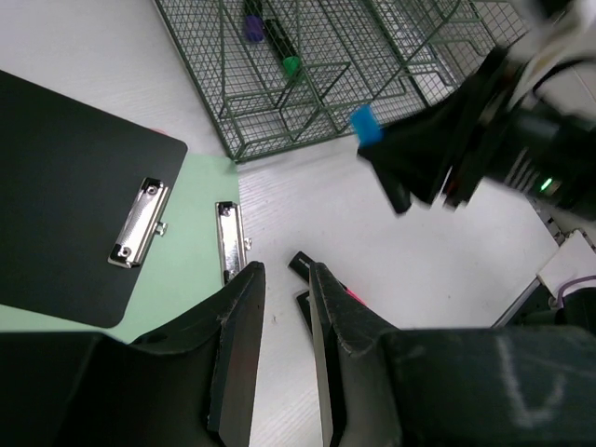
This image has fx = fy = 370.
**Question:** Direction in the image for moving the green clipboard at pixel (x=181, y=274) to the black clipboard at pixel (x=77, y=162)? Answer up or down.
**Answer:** up

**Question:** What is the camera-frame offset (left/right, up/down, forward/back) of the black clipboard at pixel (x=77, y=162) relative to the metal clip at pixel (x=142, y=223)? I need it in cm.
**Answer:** left 6.6 centimetres, up 6.3 centimetres, back 0.1 centimetres

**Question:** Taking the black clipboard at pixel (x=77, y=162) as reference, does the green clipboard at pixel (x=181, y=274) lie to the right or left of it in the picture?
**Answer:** right

